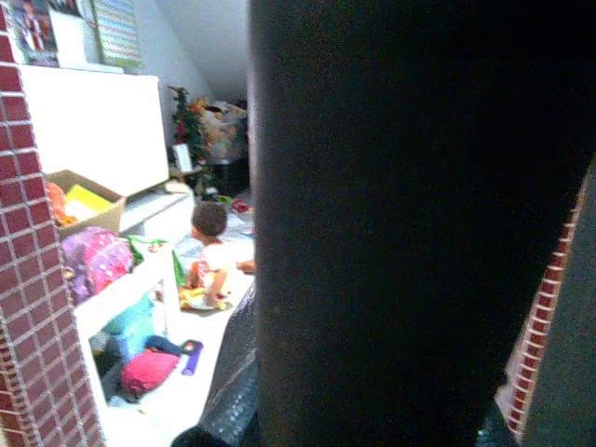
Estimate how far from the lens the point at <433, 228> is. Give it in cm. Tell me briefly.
The depth of the point at <433, 228> is 6.5 cm.

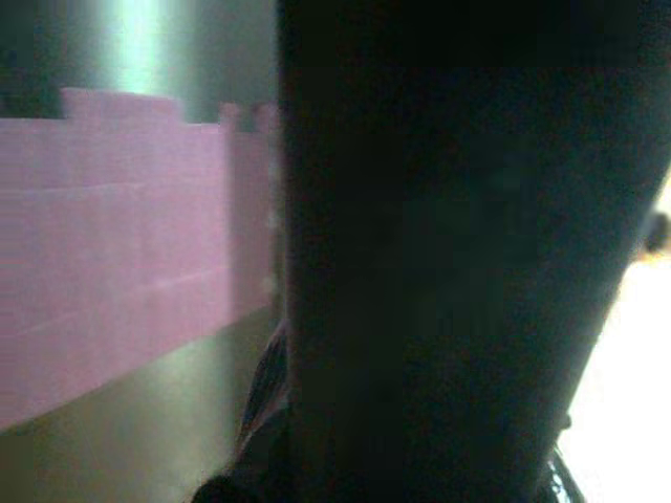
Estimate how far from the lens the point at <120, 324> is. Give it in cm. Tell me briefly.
The depth of the point at <120, 324> is 60.7 cm.

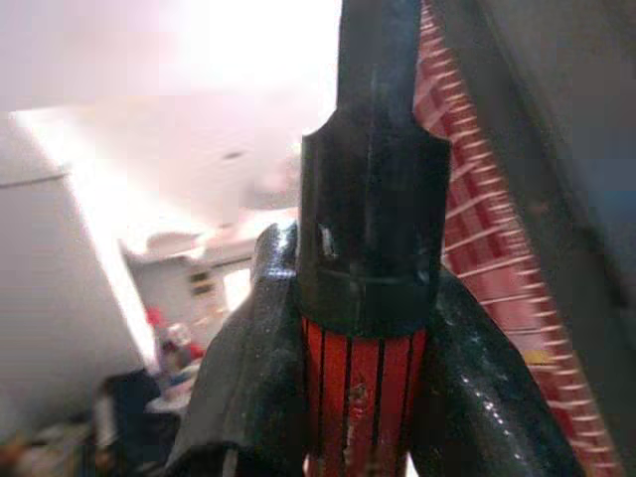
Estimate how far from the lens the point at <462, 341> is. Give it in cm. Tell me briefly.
The depth of the point at <462, 341> is 6.0 cm.

